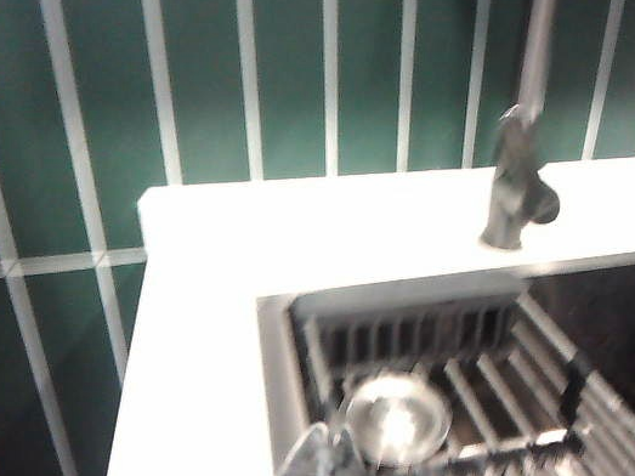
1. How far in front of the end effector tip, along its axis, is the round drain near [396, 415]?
~9.2 inches
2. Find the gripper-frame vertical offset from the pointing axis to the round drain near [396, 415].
9.8 inches down
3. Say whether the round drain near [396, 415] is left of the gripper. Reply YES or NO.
NO
